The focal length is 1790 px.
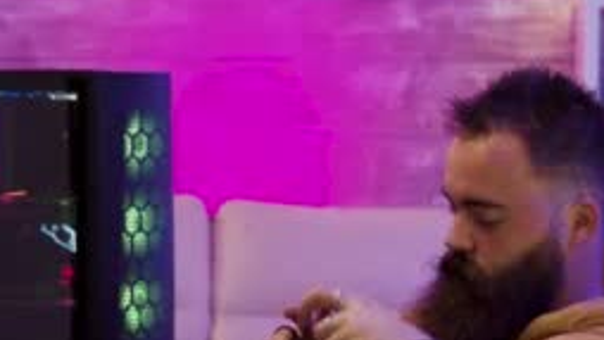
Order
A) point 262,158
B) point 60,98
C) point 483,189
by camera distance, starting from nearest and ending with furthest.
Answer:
point 483,189, point 60,98, point 262,158

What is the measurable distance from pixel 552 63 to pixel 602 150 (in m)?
3.70

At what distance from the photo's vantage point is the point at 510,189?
2.02m

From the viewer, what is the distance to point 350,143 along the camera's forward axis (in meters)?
5.70

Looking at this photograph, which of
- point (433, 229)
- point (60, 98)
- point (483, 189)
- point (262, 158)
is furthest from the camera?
point (262, 158)

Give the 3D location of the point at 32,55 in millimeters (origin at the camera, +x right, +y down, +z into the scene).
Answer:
(-860, -365, 5651)

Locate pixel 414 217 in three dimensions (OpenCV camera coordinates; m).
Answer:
(0.29, 0.12, 4.73)

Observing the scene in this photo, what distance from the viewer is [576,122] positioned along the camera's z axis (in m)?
2.04

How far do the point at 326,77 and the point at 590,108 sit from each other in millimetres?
3631

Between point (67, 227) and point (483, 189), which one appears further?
point (67, 227)

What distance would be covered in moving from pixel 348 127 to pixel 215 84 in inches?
17.6

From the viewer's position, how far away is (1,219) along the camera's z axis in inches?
112

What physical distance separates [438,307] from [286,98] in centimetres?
359

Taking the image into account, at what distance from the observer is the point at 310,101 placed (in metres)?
5.66

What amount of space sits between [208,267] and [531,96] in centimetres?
286

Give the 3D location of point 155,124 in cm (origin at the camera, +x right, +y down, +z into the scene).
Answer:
(-25, -8, 305)

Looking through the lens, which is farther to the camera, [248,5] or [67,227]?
[248,5]

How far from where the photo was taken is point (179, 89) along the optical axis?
222 inches

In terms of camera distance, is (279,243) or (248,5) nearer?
(279,243)

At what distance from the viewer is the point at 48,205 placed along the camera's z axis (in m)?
2.86

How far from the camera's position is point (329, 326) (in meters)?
1.77

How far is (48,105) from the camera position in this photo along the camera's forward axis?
287 cm

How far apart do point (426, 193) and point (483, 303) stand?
3.68m
